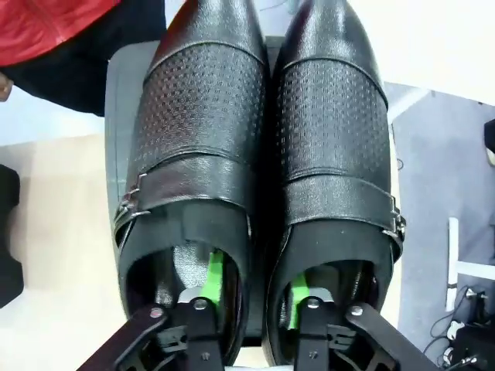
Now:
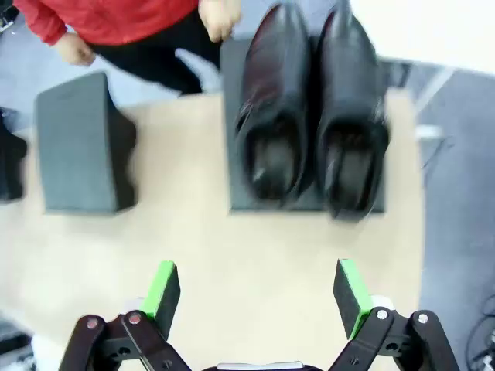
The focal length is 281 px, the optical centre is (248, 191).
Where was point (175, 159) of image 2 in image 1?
[65, 230]
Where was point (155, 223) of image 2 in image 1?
[53, 314]
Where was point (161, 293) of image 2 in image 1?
on the gripper
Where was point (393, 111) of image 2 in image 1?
hidden
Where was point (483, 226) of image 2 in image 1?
[439, 244]
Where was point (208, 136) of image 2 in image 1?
[105, 199]
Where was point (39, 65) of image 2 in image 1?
out of view
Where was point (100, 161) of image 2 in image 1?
out of view
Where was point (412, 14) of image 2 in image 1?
[396, 20]
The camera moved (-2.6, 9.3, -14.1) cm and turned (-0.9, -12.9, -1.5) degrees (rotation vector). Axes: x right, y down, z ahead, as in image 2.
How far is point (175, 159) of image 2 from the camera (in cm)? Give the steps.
Same point in image 1: (65, 230)
Lens distortion: too large to triangulate
Depth ≈ 47.0 cm
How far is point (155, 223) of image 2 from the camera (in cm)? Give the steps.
Same point in image 1: (53, 314)
Lens distortion: too large to triangulate
Depth ≈ 47.0 cm
